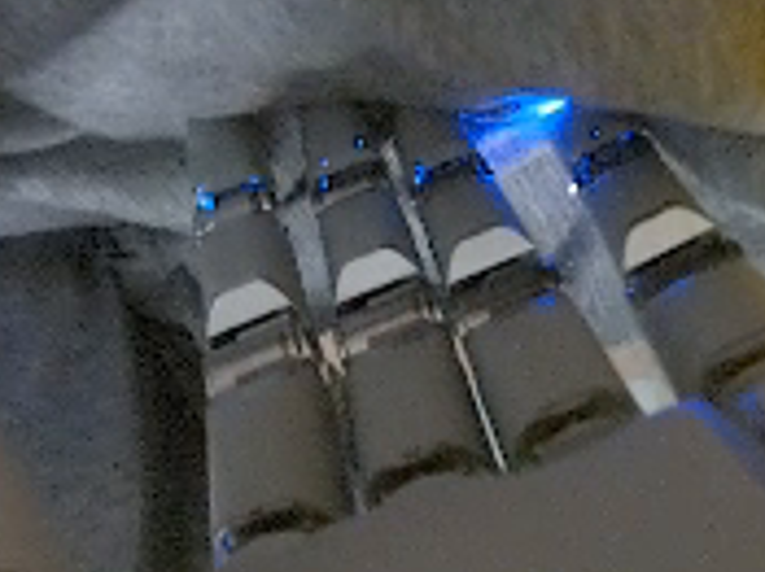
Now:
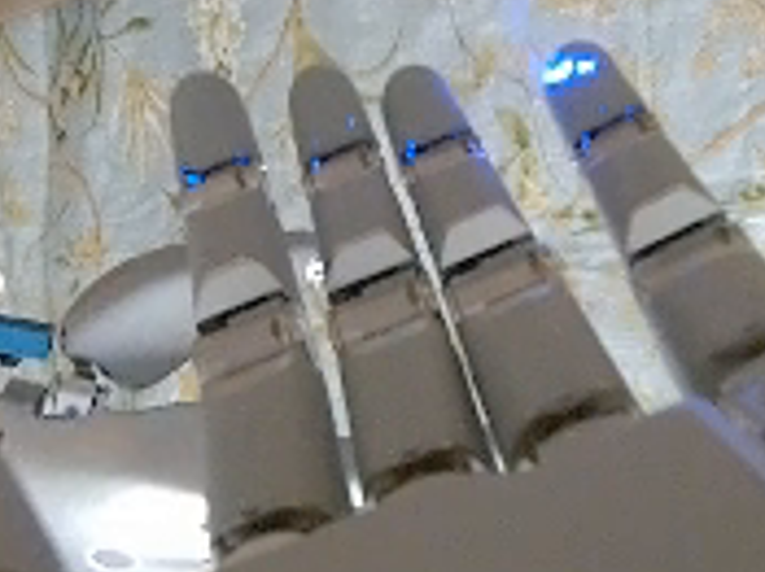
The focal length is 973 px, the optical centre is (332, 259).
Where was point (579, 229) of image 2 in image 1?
out of view
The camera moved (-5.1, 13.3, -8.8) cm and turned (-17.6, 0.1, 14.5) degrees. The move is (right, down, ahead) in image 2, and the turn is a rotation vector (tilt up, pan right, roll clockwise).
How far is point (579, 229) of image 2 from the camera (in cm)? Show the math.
Same point in image 1: out of view, so can't triangulate
Depth by eye ~ 66.1 cm
